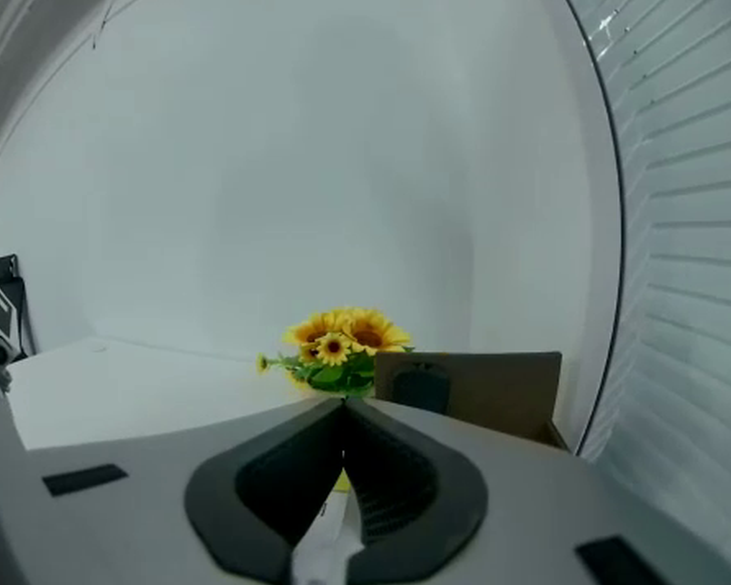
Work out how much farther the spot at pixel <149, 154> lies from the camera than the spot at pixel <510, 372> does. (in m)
about 0.280 meters
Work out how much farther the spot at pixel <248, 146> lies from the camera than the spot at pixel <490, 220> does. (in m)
about 0.063 meters
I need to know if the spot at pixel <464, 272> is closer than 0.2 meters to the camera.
nope
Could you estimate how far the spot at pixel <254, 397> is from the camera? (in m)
about 0.395 meters
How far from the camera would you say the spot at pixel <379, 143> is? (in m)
about 0.422 meters
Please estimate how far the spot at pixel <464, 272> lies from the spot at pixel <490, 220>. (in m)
about 0.111 meters
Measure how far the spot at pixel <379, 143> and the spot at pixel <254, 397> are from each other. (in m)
about 0.518 meters
